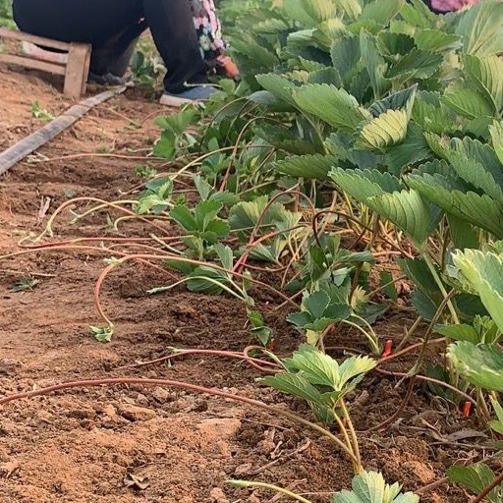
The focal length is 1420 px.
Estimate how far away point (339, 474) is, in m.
2.136
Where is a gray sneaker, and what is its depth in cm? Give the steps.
Position in the image: (189, 96)
Opposite edges: (160, 102), (218, 89)
Size in pixels = √((218 - 160)² + (102 - 89)²) = 59 px
Real size ≈ 20.2 cm
Depth = focal length × real size / size in pixels = 1420 × 20.2 / 59 = 486.2 cm
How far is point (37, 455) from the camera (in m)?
2.159
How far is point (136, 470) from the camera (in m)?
2.148
